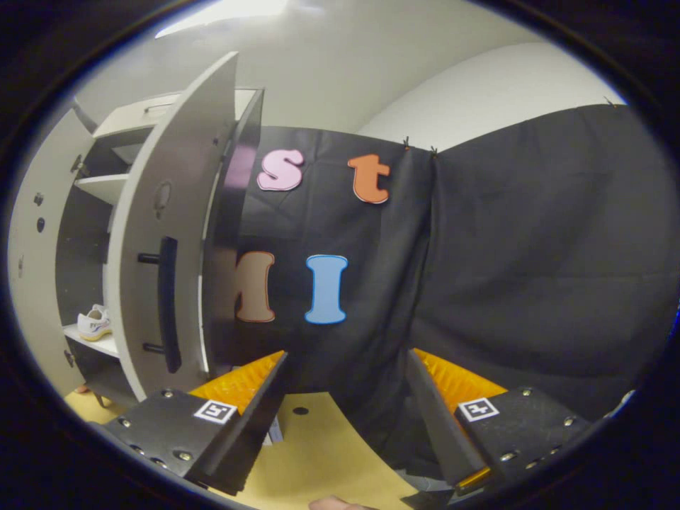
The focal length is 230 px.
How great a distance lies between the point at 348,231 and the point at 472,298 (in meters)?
0.606

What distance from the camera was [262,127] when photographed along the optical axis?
0.965m

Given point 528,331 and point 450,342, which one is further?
point 450,342

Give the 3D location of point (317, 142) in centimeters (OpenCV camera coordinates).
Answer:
(-11.5, -63.4, 100.5)

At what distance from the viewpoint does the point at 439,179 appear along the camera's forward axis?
3.287 ft

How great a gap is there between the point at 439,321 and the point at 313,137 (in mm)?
1160

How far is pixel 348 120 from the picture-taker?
2039 mm

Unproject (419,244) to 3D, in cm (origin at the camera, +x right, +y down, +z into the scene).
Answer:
(37.1, -5.9, 101.3)

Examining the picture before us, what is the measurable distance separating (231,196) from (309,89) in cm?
184.6

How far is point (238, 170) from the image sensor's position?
1.610 feet

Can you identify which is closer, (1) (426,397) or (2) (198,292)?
(1) (426,397)

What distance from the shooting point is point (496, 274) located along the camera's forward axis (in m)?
0.674

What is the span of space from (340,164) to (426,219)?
1.653 feet

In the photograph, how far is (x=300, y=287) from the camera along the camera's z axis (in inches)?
36.70

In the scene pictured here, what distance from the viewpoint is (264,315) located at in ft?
2.936

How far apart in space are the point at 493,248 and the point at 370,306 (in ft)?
1.891

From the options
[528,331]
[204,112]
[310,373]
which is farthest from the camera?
[310,373]

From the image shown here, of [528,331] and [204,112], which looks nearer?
[204,112]

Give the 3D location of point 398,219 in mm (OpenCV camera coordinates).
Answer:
(265, -186, 1000)

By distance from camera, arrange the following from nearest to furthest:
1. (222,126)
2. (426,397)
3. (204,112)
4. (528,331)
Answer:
(426,397) → (204,112) → (222,126) → (528,331)

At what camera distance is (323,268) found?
0.947 m

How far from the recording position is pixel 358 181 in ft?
3.276

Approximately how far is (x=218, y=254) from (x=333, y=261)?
0.574m
